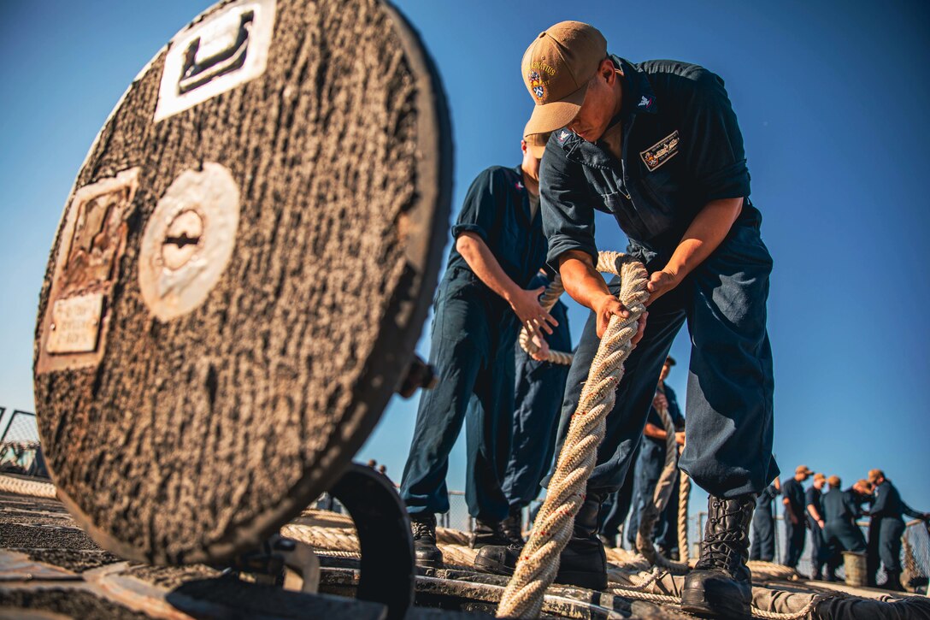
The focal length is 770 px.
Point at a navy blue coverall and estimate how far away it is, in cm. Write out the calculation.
Location: (707, 298)
Edge pixels: (640, 63), (710, 492)
Size in pixels = √((710 − 640)² + (492 − 63)²) = 435 px
True size ≈ 114.7 cm
Distance = focal length × true size / size in pixels = 770 × 114.7 / 435 = 203.0 cm
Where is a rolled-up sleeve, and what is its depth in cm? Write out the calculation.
Location: (714, 140)
Edge pixels: (700, 68), (724, 197)
Size in pixels = √((724 − 700)² + (197 − 68)²) = 131 px
True size ≈ 34.2 cm
Distance = focal length × true size / size in pixels = 770 × 34.2 / 131 = 201.0 cm
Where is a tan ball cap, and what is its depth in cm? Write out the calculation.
Location: (561, 73)
Edge pixels: (538, 132), (579, 21)
Size in pixels = √((579 − 538)² + (132 − 21)²) = 118 px
True size ≈ 31.3 cm
Distance = focal length × true size / size in pixels = 770 × 31.3 / 118 = 204.2 cm
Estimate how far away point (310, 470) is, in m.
0.997
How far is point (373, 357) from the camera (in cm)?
100.4
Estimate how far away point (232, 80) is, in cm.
124.3
